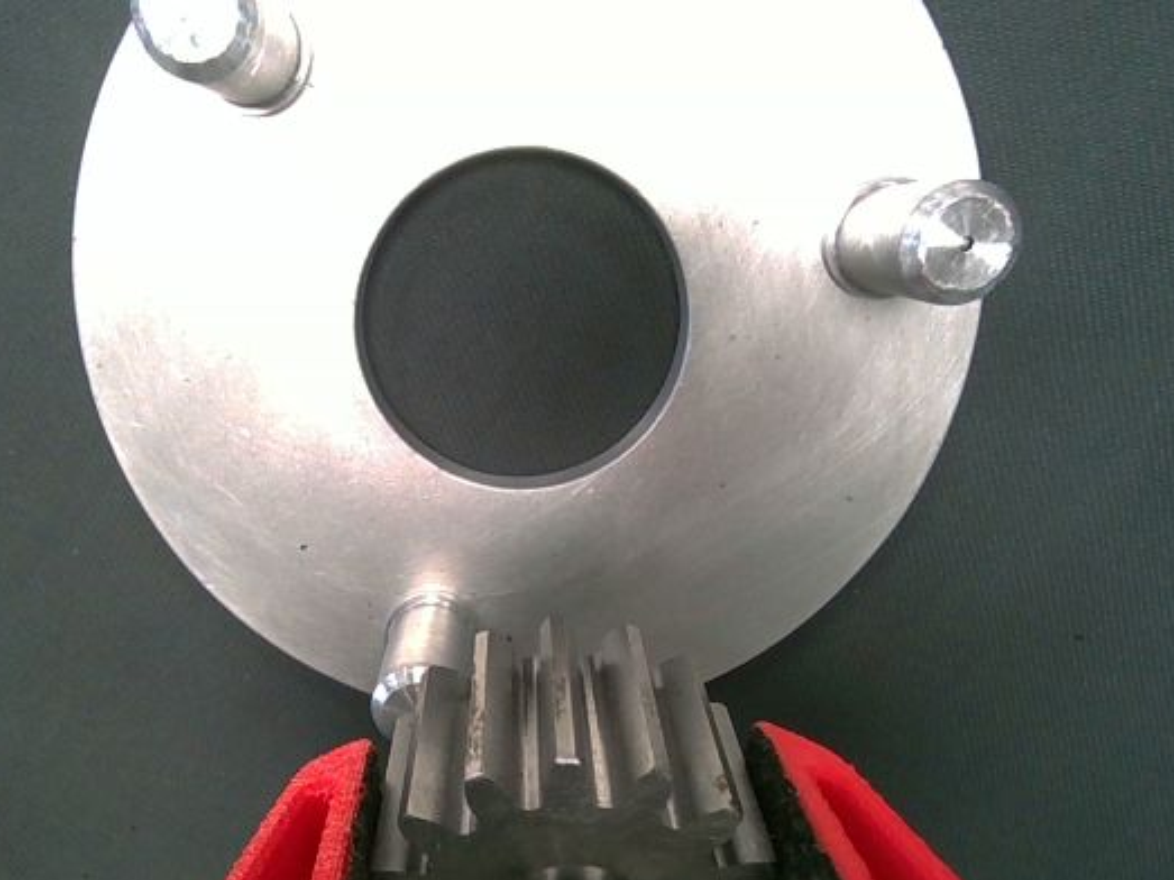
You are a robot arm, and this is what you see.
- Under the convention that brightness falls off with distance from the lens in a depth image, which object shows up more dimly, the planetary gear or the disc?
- the disc
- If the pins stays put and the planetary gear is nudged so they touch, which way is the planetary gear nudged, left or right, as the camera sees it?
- right
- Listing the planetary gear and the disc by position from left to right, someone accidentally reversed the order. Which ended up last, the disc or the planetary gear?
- the disc
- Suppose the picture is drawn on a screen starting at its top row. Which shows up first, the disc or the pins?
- the pins
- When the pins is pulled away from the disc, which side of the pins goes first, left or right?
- right
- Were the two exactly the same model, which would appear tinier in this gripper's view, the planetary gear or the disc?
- the disc
